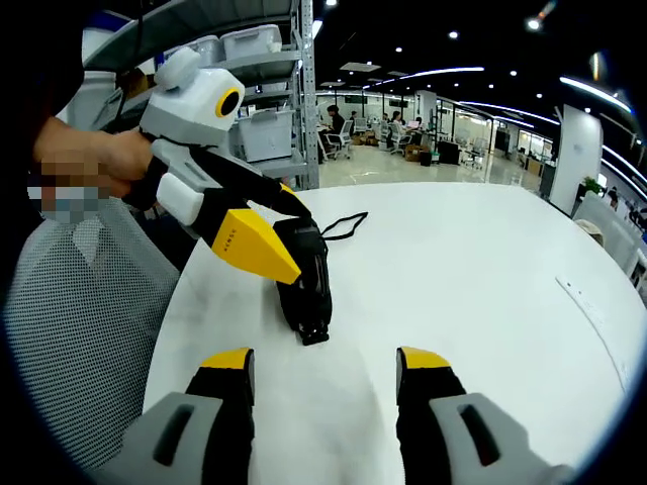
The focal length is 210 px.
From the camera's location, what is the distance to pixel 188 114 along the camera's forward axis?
0.099m

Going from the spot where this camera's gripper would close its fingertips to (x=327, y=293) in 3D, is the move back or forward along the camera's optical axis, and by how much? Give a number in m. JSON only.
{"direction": "forward", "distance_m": 0.046}

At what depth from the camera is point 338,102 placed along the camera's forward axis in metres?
5.161

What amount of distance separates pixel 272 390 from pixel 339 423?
0.193 ft

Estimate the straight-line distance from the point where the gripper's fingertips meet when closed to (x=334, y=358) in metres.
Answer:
0.050

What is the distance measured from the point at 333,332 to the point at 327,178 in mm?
3232

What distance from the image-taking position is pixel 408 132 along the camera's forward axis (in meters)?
4.150

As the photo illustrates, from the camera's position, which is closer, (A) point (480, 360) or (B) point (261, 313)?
(A) point (480, 360)

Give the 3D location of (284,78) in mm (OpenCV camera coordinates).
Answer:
(-273, -1095, 1018)

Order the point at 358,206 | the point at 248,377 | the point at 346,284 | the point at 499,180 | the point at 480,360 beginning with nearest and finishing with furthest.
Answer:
the point at 248,377 < the point at 480,360 < the point at 346,284 < the point at 358,206 < the point at 499,180

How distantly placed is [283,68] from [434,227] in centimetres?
112.7

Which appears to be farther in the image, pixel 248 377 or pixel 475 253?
pixel 475 253

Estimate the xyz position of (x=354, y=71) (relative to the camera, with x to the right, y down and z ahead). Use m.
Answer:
(0.735, -4.910, 4.311)

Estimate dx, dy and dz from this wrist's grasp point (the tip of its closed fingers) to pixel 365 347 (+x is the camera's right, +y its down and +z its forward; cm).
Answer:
(2.9, 2.4, 4.7)

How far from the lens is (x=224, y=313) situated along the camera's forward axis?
205 millimetres

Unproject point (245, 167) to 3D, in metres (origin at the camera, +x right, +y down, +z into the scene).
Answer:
(-0.077, -0.078, 0.180)

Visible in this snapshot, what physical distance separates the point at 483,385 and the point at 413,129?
5.398m

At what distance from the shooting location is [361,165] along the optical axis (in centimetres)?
379.4

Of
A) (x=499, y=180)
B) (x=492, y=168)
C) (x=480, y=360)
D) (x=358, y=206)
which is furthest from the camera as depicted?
(x=492, y=168)

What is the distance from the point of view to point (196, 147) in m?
0.131

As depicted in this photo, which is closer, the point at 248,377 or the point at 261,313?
the point at 248,377

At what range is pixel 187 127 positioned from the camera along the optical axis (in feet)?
0.345

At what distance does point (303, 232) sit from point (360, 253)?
13.3cm

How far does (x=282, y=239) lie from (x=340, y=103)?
6575mm

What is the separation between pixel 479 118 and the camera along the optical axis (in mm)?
3970

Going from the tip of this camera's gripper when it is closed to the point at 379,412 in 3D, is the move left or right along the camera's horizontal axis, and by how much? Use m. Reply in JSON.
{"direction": "right", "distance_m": 0.035}

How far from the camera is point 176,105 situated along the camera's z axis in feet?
0.304
